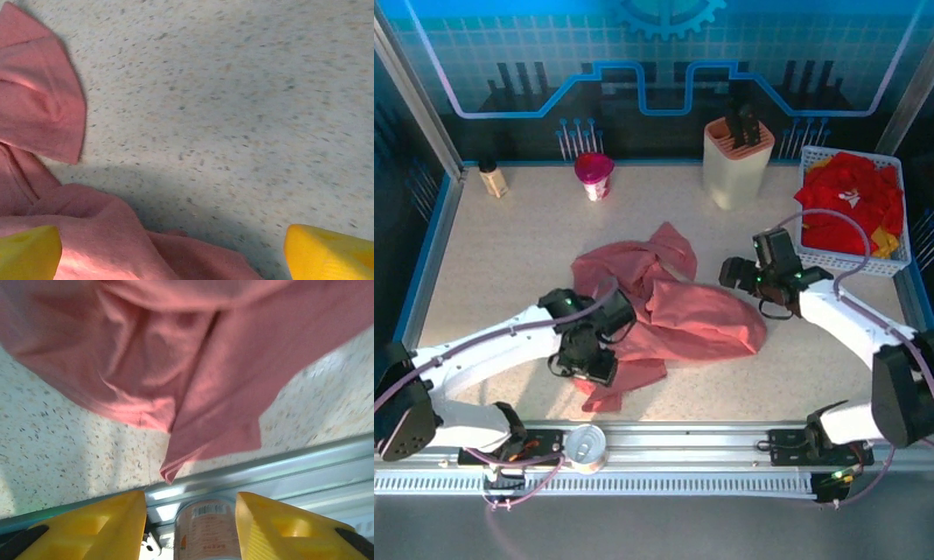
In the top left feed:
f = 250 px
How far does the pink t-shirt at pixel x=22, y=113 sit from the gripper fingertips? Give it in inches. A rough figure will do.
8 in
